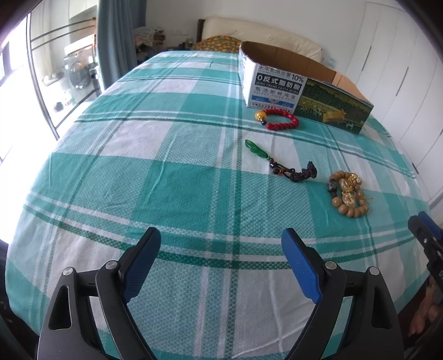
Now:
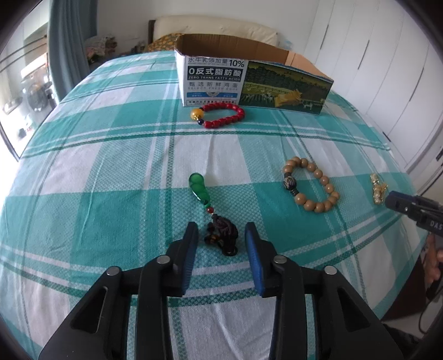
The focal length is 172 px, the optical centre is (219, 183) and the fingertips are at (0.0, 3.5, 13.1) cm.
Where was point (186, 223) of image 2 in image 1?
[253, 200]
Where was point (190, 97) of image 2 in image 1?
[254, 100]
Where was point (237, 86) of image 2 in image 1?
[294, 98]
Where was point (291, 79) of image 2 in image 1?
[339, 99]
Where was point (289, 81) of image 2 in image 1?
[337, 100]
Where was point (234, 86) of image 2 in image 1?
[292, 98]
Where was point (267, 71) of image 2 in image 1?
[321, 89]
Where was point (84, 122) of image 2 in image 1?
[149, 101]
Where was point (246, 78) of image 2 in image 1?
[303, 92]
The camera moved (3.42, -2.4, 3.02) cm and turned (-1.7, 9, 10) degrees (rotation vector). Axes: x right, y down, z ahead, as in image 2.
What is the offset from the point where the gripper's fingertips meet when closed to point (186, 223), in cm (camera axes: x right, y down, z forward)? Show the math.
Match in image 1: (253, 200)
Lens distortion: small
Without the rotation = (253, 200) rotated by (1.7, -9, -10) degrees = (228, 191)
Parallax in x = 228 - 186 = 42 px
Pixels from centre = 228 - 219 = 9 px
Depth = (focal length × move right - pixels from centre × move ahead) / parallax = (172 × 3.42 - 9 × 3.02) / 42 = (588.24 - 27.18) / 42 = 561.06 / 42 = 13.4 cm
Right of the camera ≈ -2.7 cm
Down from the camera ≈ 3.3 cm
From the fingertips = (right, down, depth) - fingertips = (-2.7, 3.3, 13.4) - (0.0, 3.5, 13.1) = (-2.7, -0.2, 0.3) cm
Would the fingertips close on that exact spot? maybe
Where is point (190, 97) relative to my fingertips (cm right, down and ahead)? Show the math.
Match in image 1: (254, 100)
Lens distortion: too large to triangulate
Depth ≈ 22.3 cm
Right of the camera ≈ -4.2 cm
Down from the camera ≈ -12.4 cm
From the fingertips = (right, down, depth) - fingertips = (-4.2, -12.4, 22.3) - (0.0, 3.5, 13.1) = (-4.2, -15.9, 9.2) cm
Would the fingertips close on that exact spot? no
